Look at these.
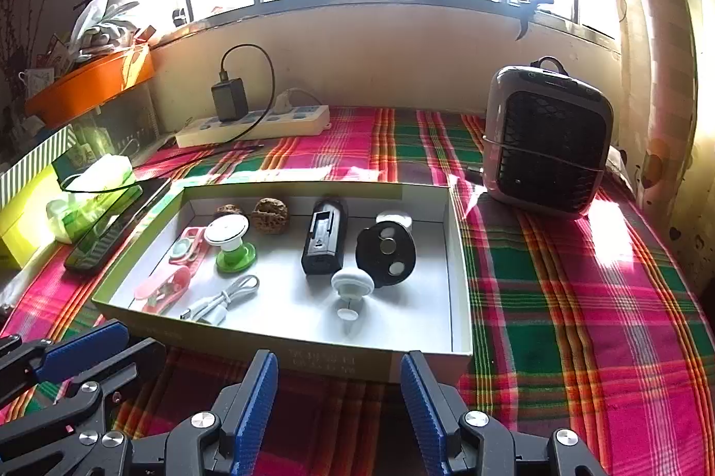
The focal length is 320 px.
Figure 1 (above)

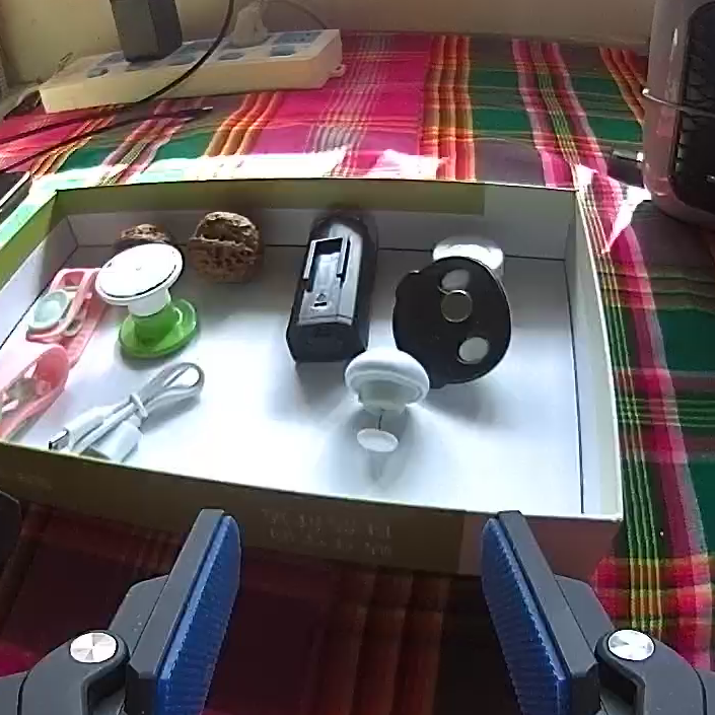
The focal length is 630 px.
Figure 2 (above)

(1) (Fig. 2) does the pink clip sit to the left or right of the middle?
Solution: Left.
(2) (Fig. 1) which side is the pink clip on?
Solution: Left.
